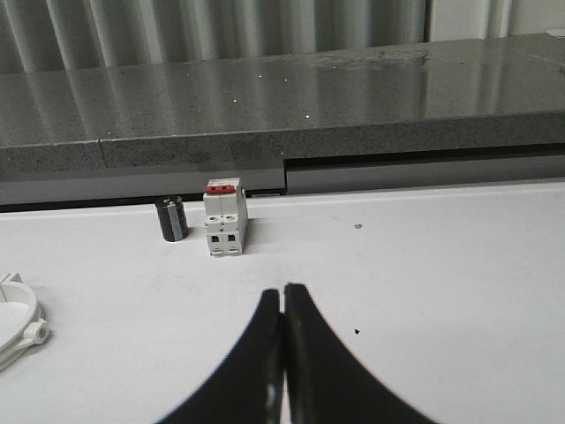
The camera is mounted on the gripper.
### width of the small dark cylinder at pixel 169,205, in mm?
29

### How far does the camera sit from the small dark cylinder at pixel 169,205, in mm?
483

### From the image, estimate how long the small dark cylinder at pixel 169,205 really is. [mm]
53

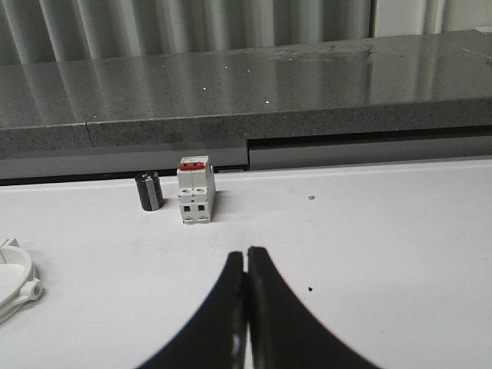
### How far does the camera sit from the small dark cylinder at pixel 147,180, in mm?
483

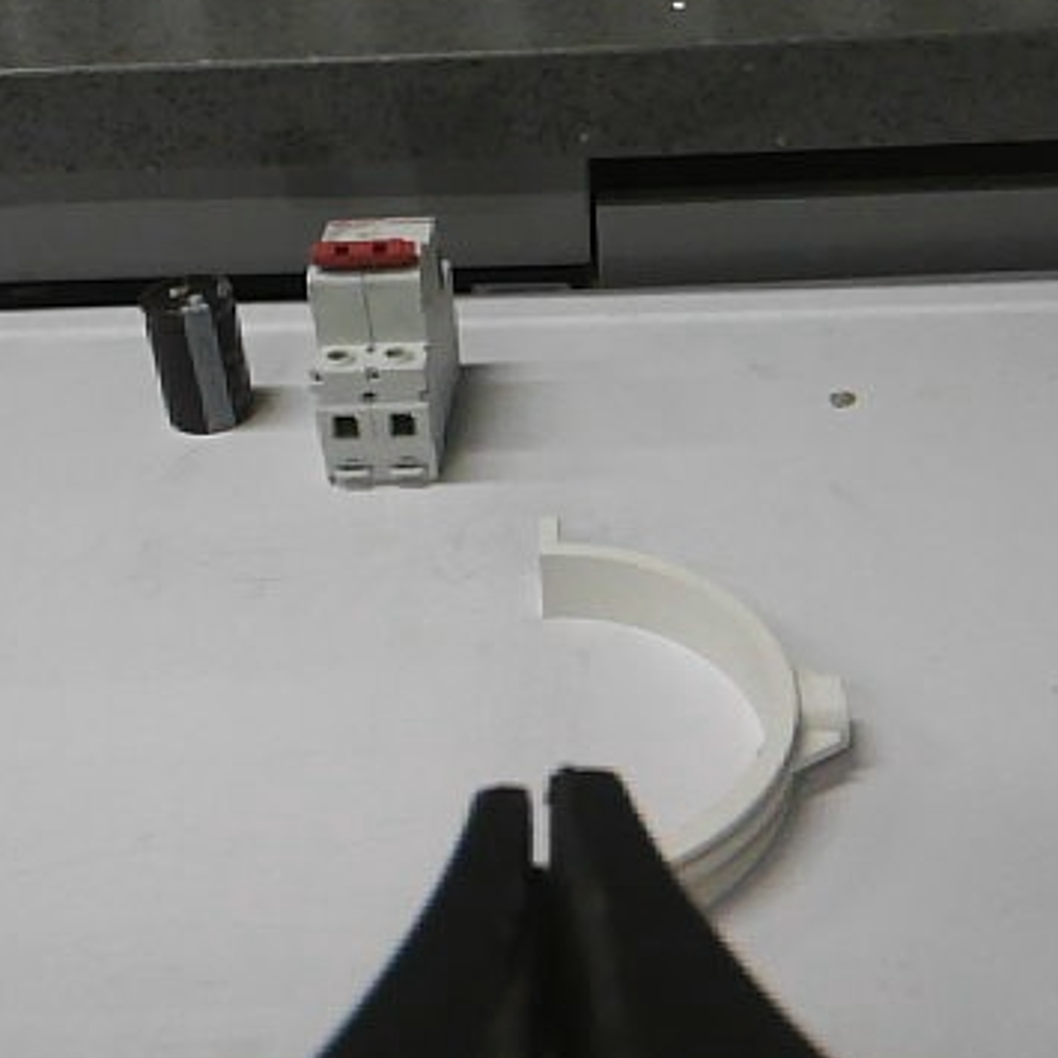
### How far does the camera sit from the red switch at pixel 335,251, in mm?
439

